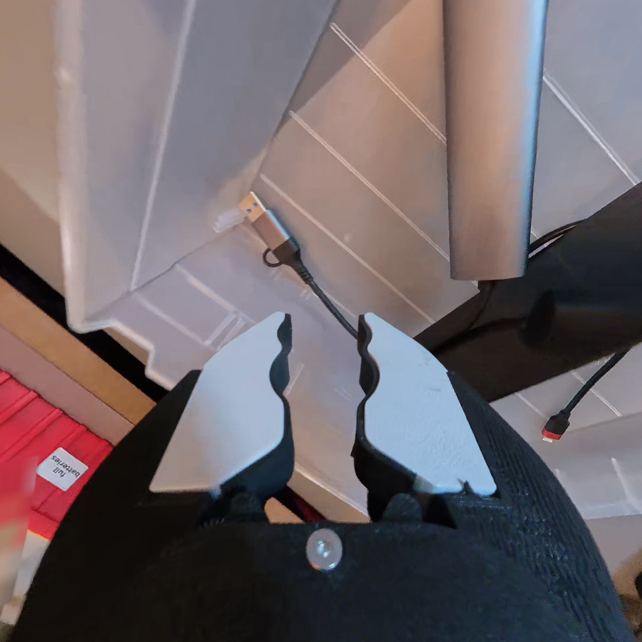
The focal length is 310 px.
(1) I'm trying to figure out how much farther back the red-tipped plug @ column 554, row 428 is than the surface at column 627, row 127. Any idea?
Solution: 3.3 inches
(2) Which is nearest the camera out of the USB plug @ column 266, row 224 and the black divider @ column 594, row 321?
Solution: The black divider
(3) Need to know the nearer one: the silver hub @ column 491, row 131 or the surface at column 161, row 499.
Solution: The surface at column 161, row 499
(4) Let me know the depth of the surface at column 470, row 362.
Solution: 5.2 inches
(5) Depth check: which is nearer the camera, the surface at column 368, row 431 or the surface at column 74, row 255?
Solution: The surface at column 368, row 431
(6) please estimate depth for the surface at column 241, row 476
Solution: 2.5 inches
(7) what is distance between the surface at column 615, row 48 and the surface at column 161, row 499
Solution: 7.4 inches
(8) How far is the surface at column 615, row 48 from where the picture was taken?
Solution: 4.2 inches
